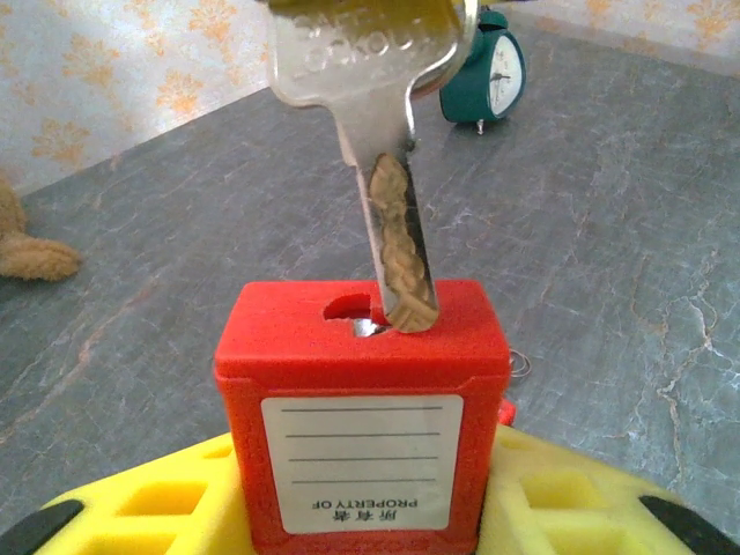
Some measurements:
[INFO] the point at (315, 211) observed depth: 412 mm
[INFO] distance from the point at (626, 454) to the point at (315, 211): 296 mm
[INFO] the point at (564, 60) camera range: 546 mm
[INFO] real distance the point at (430, 179) to the point at (191, 482): 382 mm
[INFO] camera depth of the point at (191, 482): 72 mm
[INFO] camera distance the point at (430, 179) minus the point at (712, 390): 166 mm
[INFO] distance from camera to the point at (720, 180): 369 mm
[INFO] the point at (720, 180)–the point at (712, 390) distance: 206 mm
